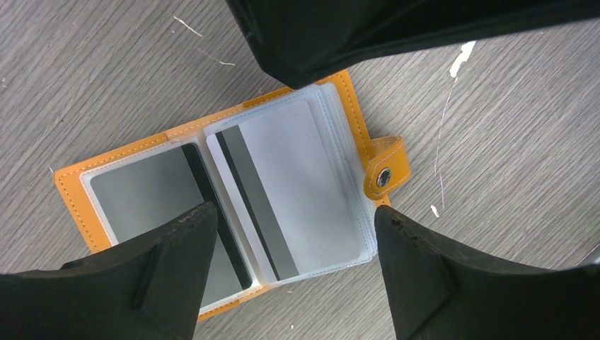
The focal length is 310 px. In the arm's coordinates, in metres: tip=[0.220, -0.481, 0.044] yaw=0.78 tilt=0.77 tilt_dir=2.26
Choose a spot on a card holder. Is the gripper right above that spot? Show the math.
Card holder: pixel (280, 159)
Going straight down, the gripper lands at: (293, 205)
Gap right in the image ≈ -0.007 m
Gap up in the image ≈ 0.024 m
Image right, in the arm's axes = (cos(yaw), sin(yaw)) = (cos(0.78), sin(0.78)) = (0.711, 0.703)
Image up, in the arm's axes = (-sin(yaw), cos(yaw)) = (-0.703, 0.711)
Move = gap right × image right + gap up × image up = -0.007 × (0.711, 0.703) + 0.024 × (-0.703, 0.711) = (-0.022, 0.012) m
Goal = tip + move = (0.220, -0.481) + (-0.022, 0.012) = (0.198, -0.469) m
Length of the move = √((-0.022)² + 0.012²) = 0.025 m
Lined up (within 0.02 m)? 0.025 ≥ 0.02, so no
